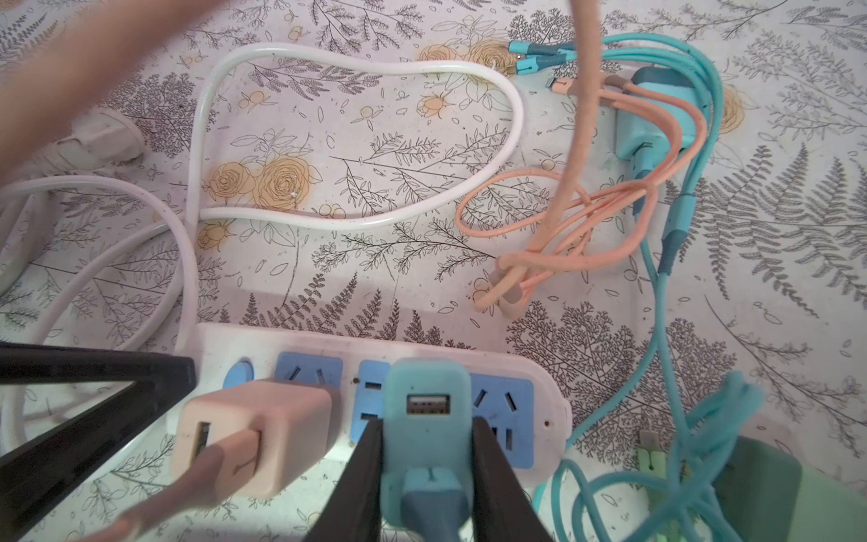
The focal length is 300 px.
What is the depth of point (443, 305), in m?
0.18
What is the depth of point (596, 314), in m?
0.17
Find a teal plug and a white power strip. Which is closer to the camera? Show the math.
Teal plug: pixel (426, 484), depth ≈ 7.6 cm
White power strip: pixel (221, 345), depth ≈ 15.4 cm
Comparison: 7.6 < 15.4
Answer: teal plug
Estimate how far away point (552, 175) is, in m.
0.20
